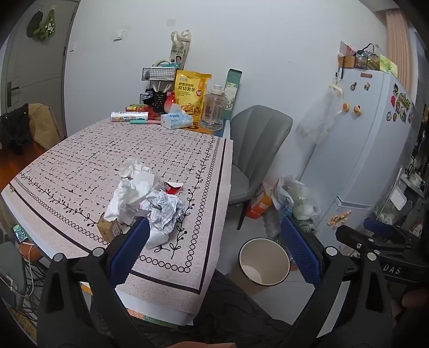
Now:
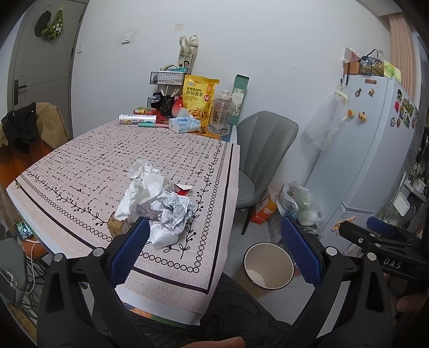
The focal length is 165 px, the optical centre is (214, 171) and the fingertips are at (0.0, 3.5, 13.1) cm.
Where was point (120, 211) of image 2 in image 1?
[109, 212]
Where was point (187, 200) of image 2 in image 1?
[176, 198]
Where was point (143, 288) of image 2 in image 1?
[134, 289]
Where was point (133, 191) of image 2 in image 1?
[122, 191]
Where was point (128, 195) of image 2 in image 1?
[117, 195]
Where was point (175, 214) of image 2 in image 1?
[163, 213]
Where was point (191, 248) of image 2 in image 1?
[182, 247]
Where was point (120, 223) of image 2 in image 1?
[110, 223]
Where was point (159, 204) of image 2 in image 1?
[148, 204]
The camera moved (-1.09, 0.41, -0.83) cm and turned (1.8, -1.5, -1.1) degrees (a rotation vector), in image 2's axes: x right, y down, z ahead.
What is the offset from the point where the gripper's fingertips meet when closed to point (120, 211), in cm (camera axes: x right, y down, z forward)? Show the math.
In image 1: (109, 212)
Lens distortion: too large to triangulate
Estimated depth ≈ 23.2 cm
Right of the camera ≈ -15.3 cm
Down from the camera ≈ 6.5 cm
From the fingertips = (right, down, depth) - fingertips = (-15.3, 6.5, 23.2) - (0.0, 3.5, 13.1) = (-15.3, 3.0, 10.1) cm
Would the fingertips close on that exact spot? no
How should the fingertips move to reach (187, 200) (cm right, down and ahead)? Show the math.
In image 1: (176, 198)
Lens distortion: small
With the camera's turn undone = (176, 198) rotated by (-1.8, 1.5, 1.1) degrees = (180, 202)
Parallax in x = 180 - 187 = -7 px, too small to triangulate
Estimated depth ≈ 26.6 cm
Right of the camera = (x - centre x) × depth / focal length = (187 - 214) × 26.6 / 165 = -4.4 cm
Down from the camera = (y - centre y) × depth / focal length = (200 - 171) × 26.6 / 165 = 4.7 cm
From the fingertips = (right, down, depth) - fingertips = (-4.4, 4.7, 26.6) - (0.0, 3.5, 13.1) = (-4.4, 1.2, 13.5) cm
Would the fingertips close on that exact spot? no
